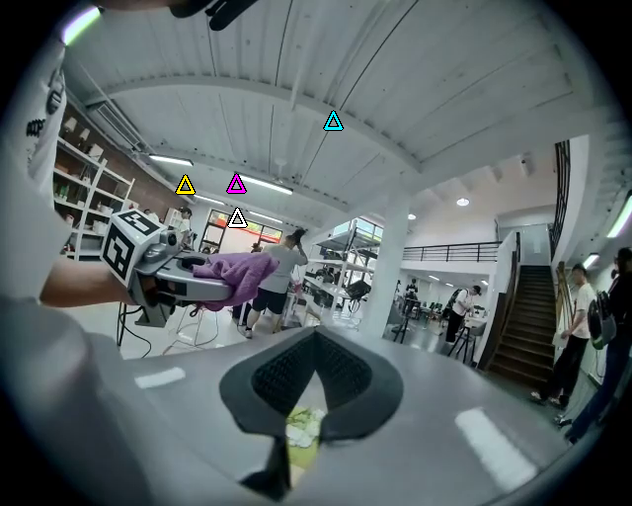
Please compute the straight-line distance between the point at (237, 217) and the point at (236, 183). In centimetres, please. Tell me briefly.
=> ~153 cm
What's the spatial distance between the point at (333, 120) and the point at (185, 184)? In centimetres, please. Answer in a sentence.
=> I get 505 cm.
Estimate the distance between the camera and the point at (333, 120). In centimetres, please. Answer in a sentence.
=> The point at (333, 120) sits about 116 cm away.
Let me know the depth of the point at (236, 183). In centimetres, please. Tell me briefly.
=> Roughly 340 cm.
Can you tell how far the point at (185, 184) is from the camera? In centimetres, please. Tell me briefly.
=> Close to 357 cm.
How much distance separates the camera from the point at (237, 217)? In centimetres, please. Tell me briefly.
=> Roughly 465 cm from the viewpoint.
